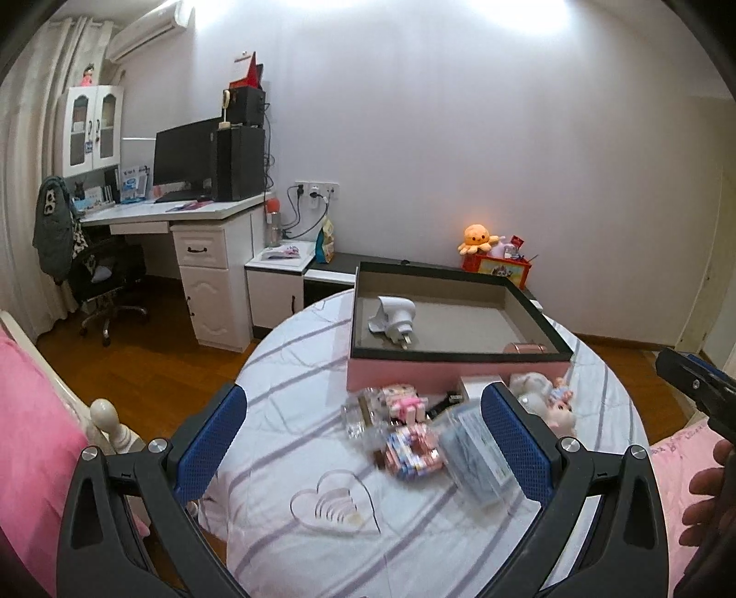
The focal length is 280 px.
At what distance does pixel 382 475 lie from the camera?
0.674ft

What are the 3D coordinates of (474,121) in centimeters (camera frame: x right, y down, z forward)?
(58.3, -93.2, 115.9)

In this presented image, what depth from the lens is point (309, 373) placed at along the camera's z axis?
0.31m

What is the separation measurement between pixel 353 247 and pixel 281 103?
93.0cm

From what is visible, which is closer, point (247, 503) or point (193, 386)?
point (247, 503)

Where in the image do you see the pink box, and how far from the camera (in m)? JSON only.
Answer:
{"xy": [455, 375], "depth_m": 0.285}

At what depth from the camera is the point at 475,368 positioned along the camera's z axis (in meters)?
0.28

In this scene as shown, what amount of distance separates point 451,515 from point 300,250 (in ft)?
4.55

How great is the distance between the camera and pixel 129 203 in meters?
1.42

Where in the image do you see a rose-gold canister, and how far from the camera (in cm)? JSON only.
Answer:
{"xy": [528, 347], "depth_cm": 30.3}

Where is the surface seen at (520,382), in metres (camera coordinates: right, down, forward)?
(0.173, 0.087, 0.265)

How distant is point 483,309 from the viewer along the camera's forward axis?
1.556 ft

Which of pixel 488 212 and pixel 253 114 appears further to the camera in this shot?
pixel 488 212

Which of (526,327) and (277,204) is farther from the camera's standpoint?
(277,204)

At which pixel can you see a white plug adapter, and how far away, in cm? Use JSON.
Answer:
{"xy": [395, 317], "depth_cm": 36.0}

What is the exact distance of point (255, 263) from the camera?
1284 mm

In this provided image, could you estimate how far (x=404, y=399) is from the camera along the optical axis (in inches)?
9.94

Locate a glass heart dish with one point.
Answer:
(335, 506)

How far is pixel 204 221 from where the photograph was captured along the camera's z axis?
103.1 centimetres

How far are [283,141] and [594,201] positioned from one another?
1.86 meters

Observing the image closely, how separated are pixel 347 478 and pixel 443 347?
0.735 feet
